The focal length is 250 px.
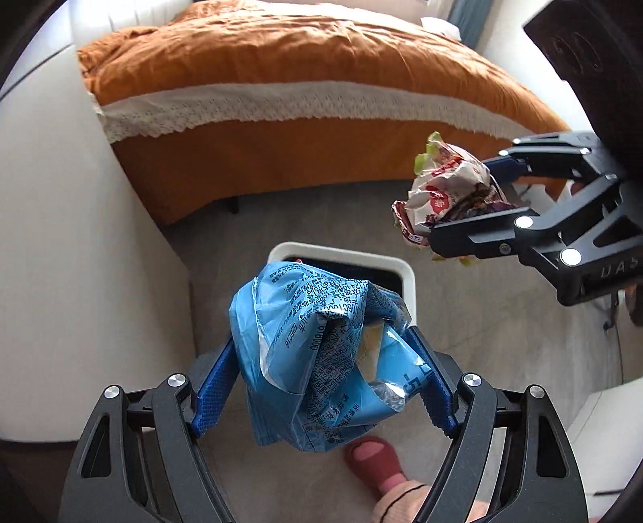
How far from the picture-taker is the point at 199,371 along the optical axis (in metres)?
0.076

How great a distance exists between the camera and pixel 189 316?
1.526 feet

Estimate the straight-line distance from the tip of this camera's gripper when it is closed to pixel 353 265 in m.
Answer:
0.223

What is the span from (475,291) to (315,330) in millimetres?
788

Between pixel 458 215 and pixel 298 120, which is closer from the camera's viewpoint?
pixel 458 215

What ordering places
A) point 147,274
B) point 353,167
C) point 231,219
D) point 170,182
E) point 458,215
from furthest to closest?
point 231,219, point 353,167, point 170,182, point 147,274, point 458,215

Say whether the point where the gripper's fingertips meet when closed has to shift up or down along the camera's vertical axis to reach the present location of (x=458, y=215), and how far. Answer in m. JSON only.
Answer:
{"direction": "up", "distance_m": 0.063}

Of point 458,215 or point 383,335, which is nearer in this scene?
point 383,335

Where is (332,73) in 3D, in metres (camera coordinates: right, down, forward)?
(0.018, -0.345, 0.337)

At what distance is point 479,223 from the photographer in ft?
0.292

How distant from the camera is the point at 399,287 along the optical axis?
13.74 inches

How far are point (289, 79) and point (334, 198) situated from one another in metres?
0.461

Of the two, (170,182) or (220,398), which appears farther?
(170,182)

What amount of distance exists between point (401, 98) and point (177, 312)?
2.017 ft

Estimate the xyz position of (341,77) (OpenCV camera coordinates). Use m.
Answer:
(0.035, -0.344, 0.348)

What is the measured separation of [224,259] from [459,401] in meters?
0.655

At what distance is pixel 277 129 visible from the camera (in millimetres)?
423

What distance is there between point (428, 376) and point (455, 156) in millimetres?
114

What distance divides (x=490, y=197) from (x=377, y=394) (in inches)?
4.44

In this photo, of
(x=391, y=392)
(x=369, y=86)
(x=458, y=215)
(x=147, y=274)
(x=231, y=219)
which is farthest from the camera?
(x=231, y=219)

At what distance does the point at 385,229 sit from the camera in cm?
73.7

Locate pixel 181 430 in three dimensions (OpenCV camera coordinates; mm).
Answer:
(-37, 43, 47)

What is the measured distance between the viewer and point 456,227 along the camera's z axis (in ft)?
0.320

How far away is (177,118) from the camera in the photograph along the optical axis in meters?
0.313

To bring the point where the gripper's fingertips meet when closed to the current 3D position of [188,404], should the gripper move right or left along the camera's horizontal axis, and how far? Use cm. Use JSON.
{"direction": "left", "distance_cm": 4.1}

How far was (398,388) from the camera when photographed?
2.98 inches

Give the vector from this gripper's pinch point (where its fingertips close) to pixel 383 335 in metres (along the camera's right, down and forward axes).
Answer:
(0.023, -0.010, -0.041)
